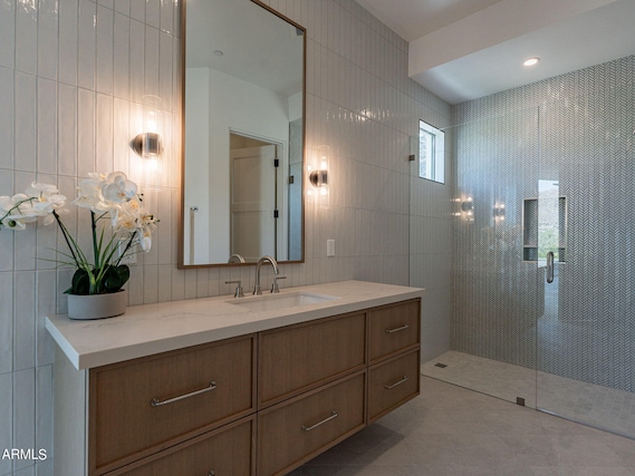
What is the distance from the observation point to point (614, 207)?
2458 mm

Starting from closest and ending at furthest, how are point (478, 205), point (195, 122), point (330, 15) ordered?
1. point (195, 122)
2. point (330, 15)
3. point (478, 205)

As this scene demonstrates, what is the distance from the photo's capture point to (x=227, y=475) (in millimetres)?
1207

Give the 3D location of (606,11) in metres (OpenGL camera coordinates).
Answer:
(1.74, 1.37, -2.06)

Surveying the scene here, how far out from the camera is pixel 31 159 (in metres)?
1.26

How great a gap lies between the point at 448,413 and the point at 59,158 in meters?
2.60

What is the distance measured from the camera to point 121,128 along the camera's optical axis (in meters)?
1.45

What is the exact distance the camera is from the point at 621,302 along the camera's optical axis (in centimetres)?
243

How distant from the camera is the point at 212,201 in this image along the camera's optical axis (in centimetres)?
175

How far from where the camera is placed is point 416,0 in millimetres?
2487

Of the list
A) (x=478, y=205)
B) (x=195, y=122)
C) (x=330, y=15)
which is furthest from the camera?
(x=478, y=205)

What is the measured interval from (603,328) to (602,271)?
1.37ft

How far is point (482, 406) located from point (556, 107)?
2436mm

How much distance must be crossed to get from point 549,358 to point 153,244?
295 centimetres

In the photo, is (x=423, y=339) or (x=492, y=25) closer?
(x=492, y=25)

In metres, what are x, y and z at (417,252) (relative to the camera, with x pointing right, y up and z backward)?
(0.92, -0.13, -3.15)

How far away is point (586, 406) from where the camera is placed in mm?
2348

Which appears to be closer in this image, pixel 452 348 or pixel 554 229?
pixel 554 229

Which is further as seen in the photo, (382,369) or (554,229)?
(554,229)

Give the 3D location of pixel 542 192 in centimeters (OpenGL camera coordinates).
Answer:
(171, 35, -261)

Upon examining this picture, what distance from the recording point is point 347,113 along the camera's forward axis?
8.24 ft

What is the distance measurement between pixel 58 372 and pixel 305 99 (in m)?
1.84

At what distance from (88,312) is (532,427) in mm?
2526
